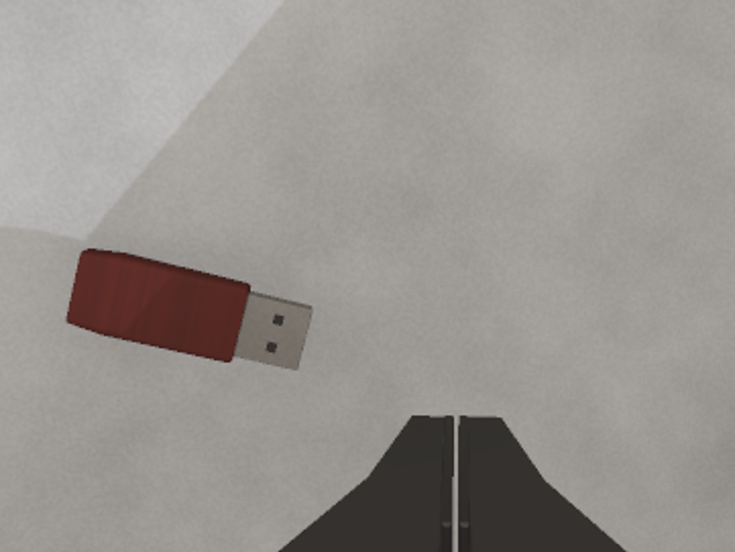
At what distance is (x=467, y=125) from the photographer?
0.14 m

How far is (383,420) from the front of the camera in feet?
0.46

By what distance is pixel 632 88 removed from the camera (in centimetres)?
13.7

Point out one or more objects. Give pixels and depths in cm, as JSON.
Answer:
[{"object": "USB stick", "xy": [184, 310], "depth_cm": 12.7}]

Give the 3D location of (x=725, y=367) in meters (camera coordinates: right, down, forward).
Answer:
(0.079, 0.020, 0.147)

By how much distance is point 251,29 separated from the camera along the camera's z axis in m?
0.13

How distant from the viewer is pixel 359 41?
0.430 ft

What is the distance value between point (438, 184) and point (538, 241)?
0.92 inches

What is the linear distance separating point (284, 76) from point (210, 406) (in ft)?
0.21

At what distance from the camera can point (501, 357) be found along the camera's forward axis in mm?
142

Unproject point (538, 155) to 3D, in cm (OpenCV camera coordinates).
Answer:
(3.4, -2.3, 13.7)

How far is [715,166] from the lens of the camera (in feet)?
0.46

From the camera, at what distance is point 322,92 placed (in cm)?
13.2
